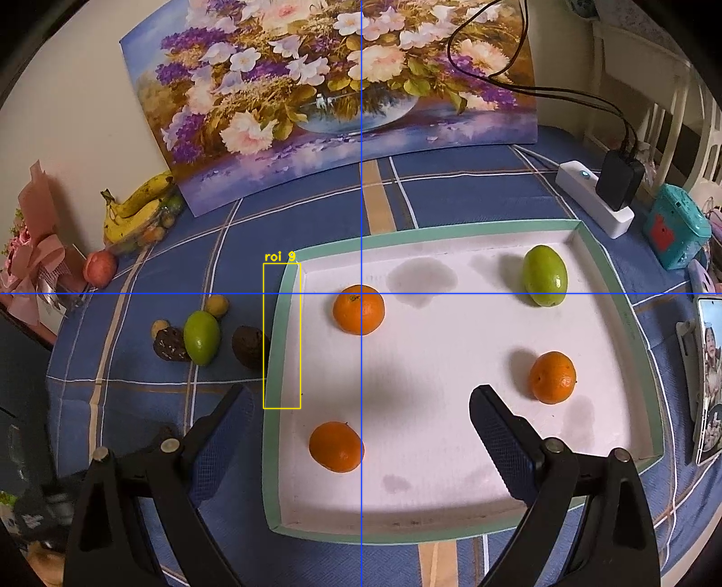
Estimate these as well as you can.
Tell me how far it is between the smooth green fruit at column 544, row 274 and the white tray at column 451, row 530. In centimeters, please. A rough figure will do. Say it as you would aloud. nineteen centimetres
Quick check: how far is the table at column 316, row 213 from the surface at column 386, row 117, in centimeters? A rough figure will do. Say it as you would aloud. seventeen centimetres
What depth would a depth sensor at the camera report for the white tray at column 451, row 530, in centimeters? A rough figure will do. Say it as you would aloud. twelve centimetres
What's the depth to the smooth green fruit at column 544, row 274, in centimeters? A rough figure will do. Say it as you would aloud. seventeen centimetres
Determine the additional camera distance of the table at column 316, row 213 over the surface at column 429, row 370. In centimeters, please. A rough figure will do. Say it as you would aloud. twelve centimetres
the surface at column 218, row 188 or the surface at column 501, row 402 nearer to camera the surface at column 501, row 402
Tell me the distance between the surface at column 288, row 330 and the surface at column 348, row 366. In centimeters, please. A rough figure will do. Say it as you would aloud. six centimetres
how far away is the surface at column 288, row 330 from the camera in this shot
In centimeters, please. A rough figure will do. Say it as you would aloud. twenty-two centimetres
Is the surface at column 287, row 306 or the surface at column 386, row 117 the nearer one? the surface at column 287, row 306
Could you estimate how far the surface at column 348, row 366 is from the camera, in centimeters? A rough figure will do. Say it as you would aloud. twenty-one centimetres
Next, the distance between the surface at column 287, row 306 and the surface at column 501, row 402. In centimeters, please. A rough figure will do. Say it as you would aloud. eighteen centimetres
